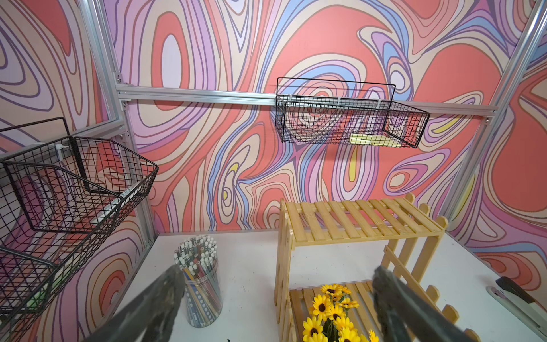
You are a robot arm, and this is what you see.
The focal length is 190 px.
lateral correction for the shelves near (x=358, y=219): right
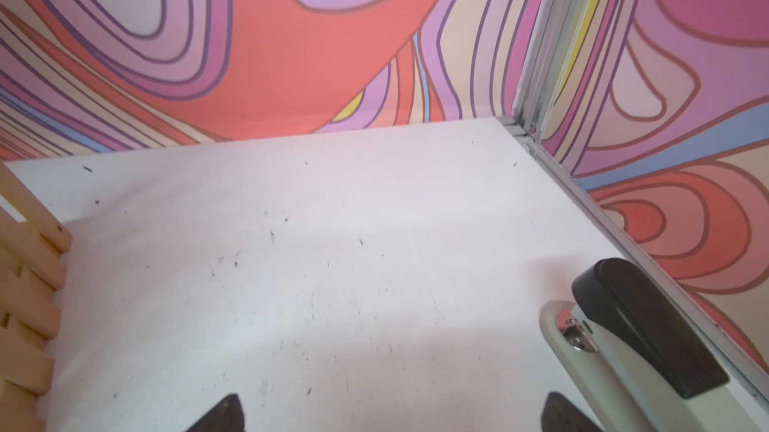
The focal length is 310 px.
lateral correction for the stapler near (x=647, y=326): right
